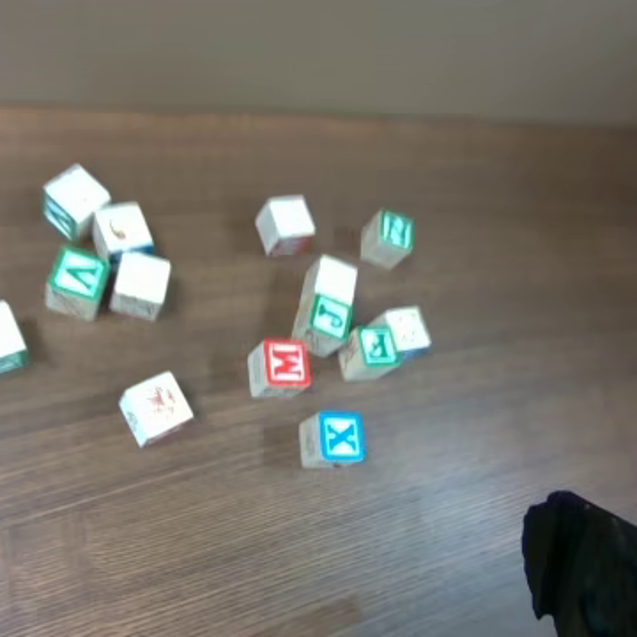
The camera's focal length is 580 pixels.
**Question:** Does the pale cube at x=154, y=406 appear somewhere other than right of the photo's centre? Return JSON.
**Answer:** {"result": "yes"}

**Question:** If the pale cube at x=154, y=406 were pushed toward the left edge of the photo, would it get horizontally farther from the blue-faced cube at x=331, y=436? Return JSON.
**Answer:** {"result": "yes"}

